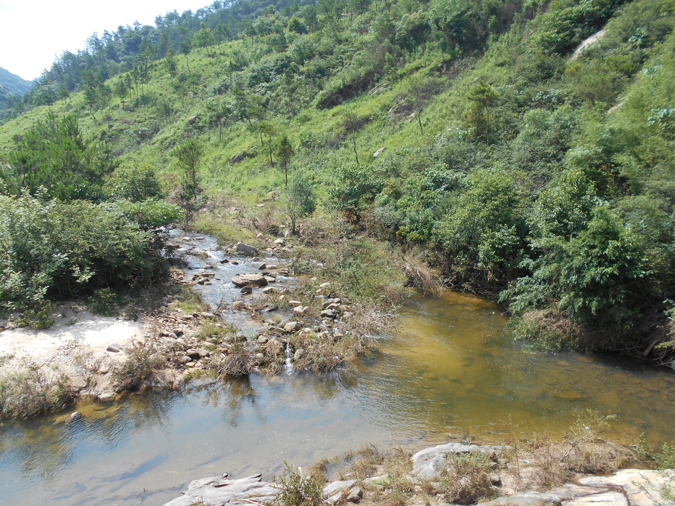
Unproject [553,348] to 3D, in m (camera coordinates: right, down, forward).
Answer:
(6.74, 2.99, 11.68)

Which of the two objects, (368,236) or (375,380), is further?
(368,236)

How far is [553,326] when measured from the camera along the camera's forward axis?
1203 centimetres

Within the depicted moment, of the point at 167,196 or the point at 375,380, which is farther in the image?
the point at 167,196

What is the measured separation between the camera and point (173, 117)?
62.4 metres

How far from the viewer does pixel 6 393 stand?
8.64 meters

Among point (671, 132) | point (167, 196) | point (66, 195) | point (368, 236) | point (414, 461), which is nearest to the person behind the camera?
point (414, 461)

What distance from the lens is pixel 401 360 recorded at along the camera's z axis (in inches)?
444

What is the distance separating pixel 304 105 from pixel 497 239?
42659 millimetres

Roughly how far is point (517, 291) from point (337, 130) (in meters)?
32.6

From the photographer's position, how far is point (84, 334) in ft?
36.4

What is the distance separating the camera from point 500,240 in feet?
48.3

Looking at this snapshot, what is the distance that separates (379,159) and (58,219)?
1932 centimetres

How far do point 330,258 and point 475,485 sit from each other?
13.4 metres

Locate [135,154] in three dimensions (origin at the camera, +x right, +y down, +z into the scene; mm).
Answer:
(-29239, -14256, 54250)

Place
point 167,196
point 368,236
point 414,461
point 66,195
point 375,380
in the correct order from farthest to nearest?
point 167,196
point 368,236
point 66,195
point 375,380
point 414,461

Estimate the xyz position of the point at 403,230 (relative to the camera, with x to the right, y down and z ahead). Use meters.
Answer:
(3.44, -1.16, 19.45)

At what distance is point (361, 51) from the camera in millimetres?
54375

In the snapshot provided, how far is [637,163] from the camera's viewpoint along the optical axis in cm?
1285

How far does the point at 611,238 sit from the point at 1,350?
55.9 feet

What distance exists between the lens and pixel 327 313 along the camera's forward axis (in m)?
13.8

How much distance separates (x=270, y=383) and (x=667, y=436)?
29.9ft

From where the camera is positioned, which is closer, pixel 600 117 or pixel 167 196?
pixel 600 117
